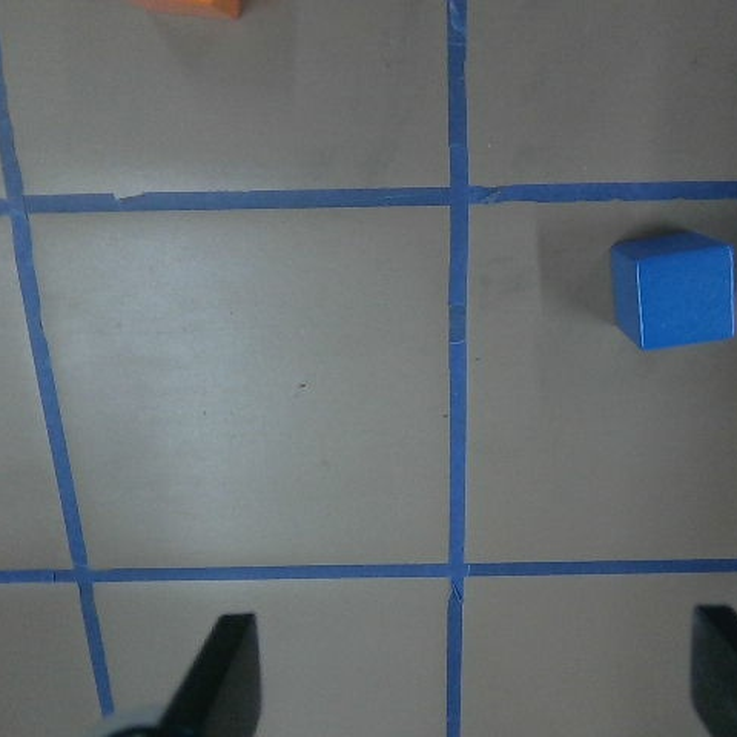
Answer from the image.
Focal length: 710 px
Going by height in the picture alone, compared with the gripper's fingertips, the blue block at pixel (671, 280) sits higher.
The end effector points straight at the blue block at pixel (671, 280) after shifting 4.5 inches right and 3.1 inches up.
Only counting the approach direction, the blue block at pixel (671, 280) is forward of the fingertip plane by 8.2 inches.
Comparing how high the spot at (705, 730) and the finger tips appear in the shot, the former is lower.
